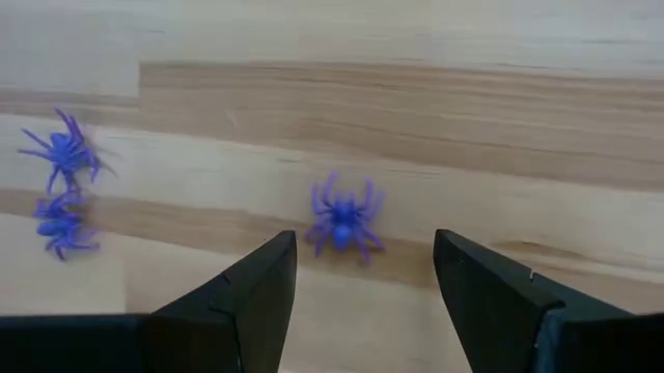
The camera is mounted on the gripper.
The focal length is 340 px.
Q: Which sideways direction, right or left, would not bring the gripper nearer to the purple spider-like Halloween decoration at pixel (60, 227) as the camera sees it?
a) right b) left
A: a
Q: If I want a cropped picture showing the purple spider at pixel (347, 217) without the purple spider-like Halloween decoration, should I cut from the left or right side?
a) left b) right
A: a
